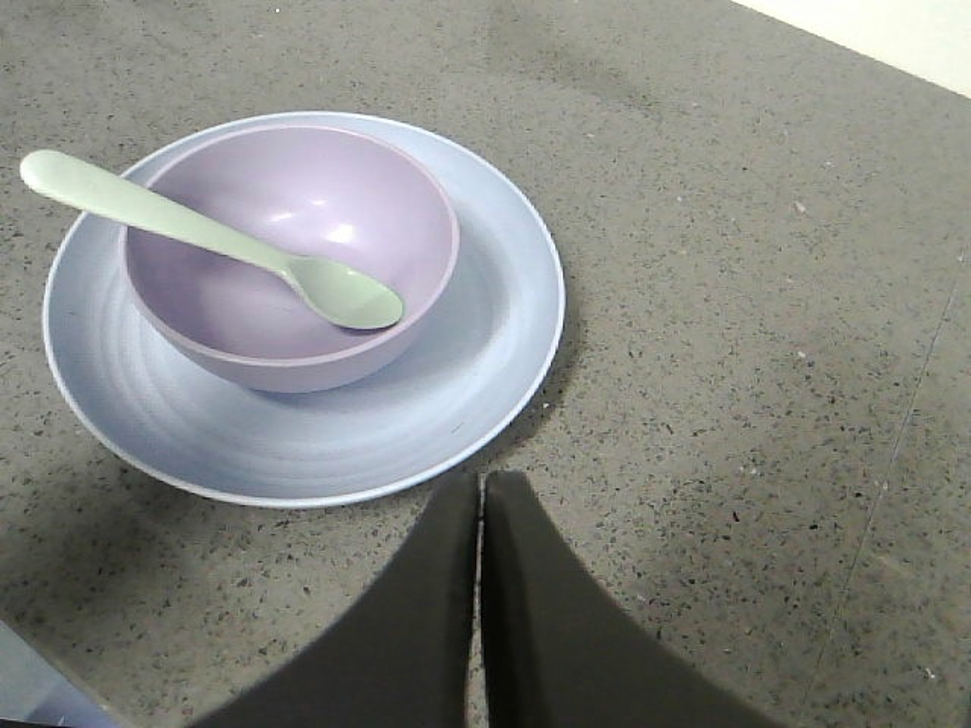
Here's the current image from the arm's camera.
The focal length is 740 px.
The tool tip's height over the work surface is 17.7 cm.
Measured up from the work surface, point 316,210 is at 1.6 cm.
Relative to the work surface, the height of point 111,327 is 1.7 cm.
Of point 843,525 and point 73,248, point 73,248 is higher.
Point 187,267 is 2.7 cm above the work surface.
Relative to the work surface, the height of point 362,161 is 3.6 cm.
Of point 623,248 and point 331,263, point 623,248 is lower.
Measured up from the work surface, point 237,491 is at 1.9 cm.
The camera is 29.1 cm above the work surface.
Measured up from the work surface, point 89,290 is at 2.0 cm.
